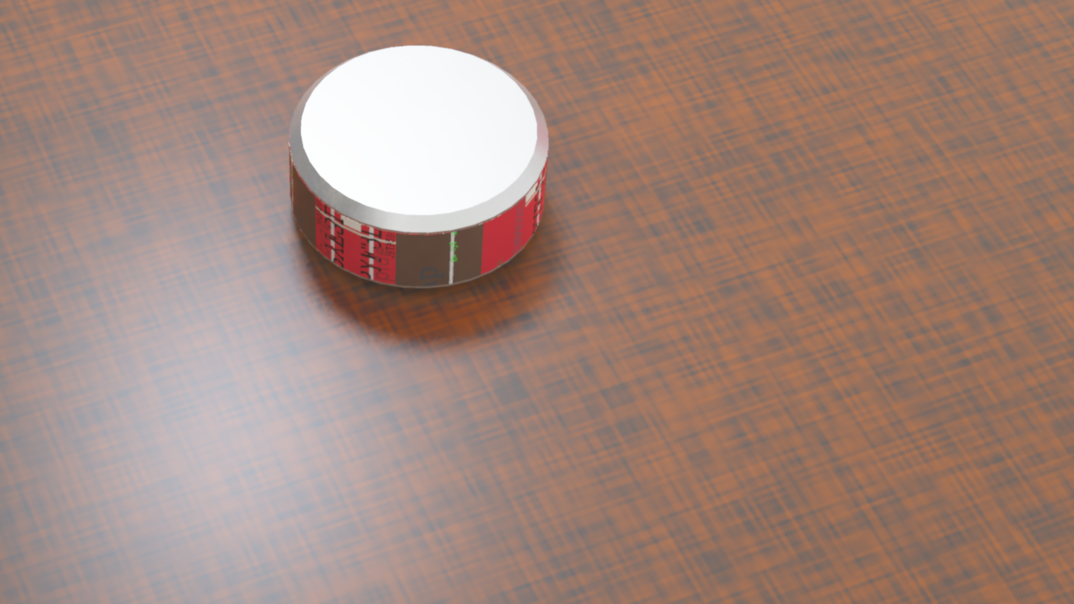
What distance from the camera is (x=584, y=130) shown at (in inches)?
39.78

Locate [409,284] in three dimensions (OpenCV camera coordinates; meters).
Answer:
(-0.041, -0.006, 0.953)

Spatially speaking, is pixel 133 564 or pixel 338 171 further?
pixel 338 171

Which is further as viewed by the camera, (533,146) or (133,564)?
(533,146)

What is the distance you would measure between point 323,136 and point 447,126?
0.134 feet

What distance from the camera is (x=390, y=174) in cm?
94.4

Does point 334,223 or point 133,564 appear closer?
point 133,564

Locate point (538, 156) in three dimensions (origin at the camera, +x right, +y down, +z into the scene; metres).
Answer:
(0.000, -0.047, 0.955)

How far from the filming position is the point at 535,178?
95.1 centimetres

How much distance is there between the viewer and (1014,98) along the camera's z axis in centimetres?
103.1

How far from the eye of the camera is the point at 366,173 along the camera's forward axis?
3.098 feet

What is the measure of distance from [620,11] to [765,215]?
0.108 meters

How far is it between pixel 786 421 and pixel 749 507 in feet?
0.121

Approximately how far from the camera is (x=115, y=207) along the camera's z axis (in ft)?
3.204

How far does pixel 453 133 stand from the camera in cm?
95.8

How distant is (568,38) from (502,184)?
0.113 metres

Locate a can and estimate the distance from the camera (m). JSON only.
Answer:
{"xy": [418, 166], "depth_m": 0.947}

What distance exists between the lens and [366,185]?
941 millimetres
